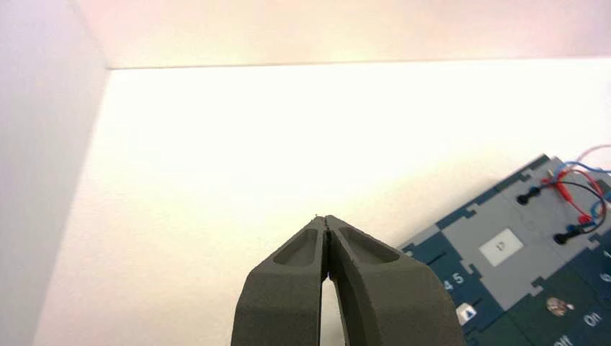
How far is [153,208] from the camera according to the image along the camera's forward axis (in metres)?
0.44

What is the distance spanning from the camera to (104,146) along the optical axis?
0.48 meters

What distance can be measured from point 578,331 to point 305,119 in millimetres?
428

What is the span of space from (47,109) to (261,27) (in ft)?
1.08

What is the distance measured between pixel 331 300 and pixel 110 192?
342 millimetres

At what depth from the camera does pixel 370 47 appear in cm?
57.0

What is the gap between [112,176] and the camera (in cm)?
45.6

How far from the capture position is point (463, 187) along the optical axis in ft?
1.57

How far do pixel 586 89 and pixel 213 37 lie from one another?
0.70 meters

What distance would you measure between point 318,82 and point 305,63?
5.4cm

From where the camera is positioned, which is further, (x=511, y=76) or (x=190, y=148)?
(x=511, y=76)

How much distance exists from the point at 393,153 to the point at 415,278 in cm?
43.9

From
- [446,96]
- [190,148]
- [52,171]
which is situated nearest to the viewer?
[52,171]

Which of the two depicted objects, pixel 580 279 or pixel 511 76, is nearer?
pixel 580 279

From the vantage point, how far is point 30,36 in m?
0.38

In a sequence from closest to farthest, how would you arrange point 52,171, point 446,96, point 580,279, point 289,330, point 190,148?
1. point 289,330
2. point 580,279
3. point 52,171
4. point 190,148
5. point 446,96

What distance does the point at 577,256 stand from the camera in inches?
13.54

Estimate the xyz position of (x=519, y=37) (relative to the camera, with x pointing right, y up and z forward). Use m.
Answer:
(0.403, 0.260, 0.581)

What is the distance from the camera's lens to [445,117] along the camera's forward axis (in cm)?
54.1

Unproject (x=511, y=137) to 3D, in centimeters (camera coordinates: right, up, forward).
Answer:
(35.2, 6.6, 52.9)

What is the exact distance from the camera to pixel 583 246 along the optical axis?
0.35 meters

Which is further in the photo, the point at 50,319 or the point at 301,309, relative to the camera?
the point at 50,319

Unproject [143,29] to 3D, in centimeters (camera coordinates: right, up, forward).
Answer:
(-26.2, 23.7, 50.2)
